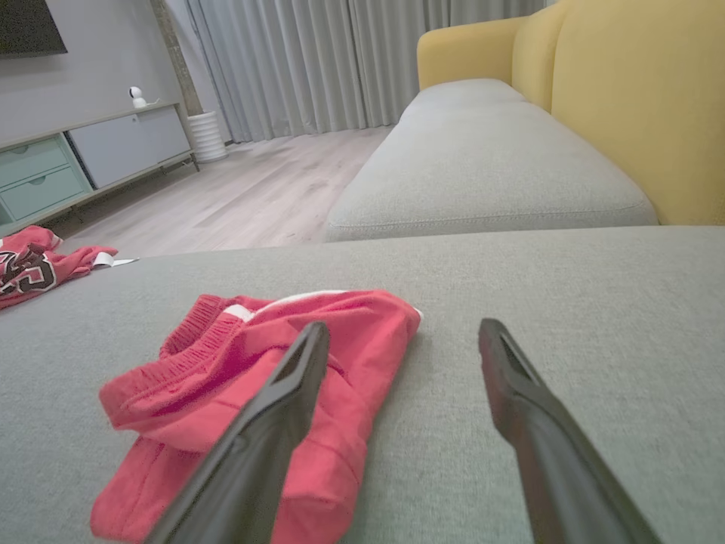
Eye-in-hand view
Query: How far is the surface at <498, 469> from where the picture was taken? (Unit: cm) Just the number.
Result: 17.6
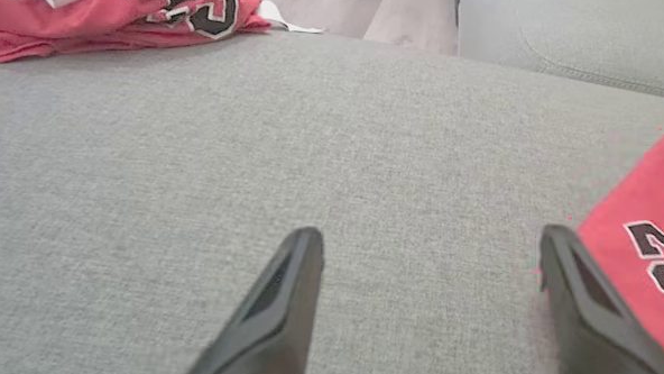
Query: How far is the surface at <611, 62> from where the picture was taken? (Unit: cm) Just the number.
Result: 60.9
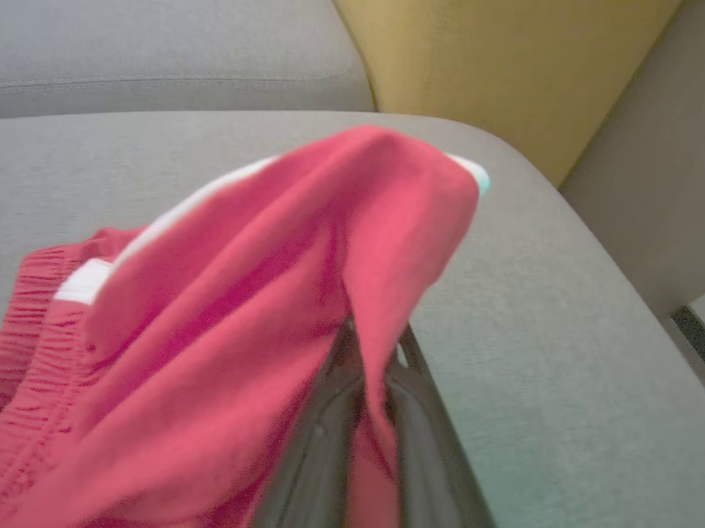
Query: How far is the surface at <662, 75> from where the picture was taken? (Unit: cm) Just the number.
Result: 42.9
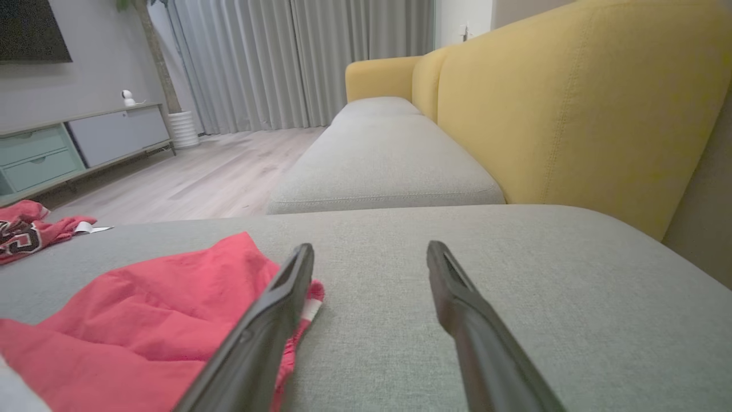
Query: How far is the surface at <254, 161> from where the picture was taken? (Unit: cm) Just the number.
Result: 233.0
